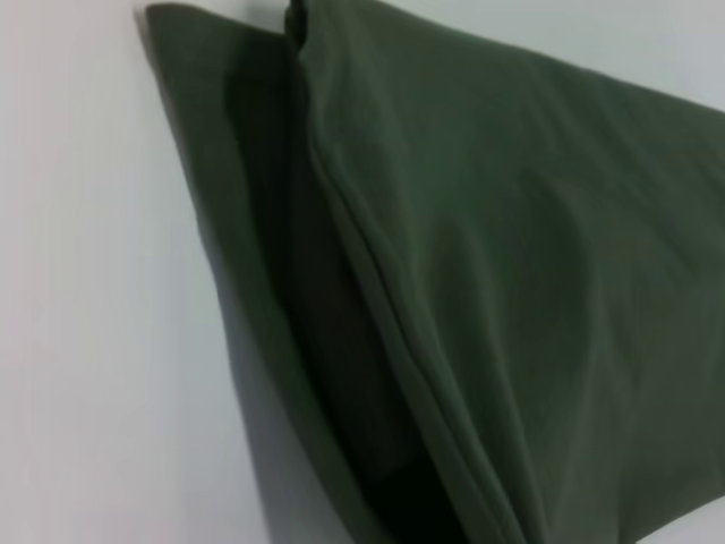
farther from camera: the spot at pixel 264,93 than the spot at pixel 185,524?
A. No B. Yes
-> B
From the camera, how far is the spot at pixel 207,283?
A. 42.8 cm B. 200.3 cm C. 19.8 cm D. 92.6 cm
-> C
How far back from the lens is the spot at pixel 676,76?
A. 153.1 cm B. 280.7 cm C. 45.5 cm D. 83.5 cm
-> C
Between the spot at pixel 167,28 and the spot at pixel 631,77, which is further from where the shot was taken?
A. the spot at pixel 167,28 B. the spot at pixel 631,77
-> B
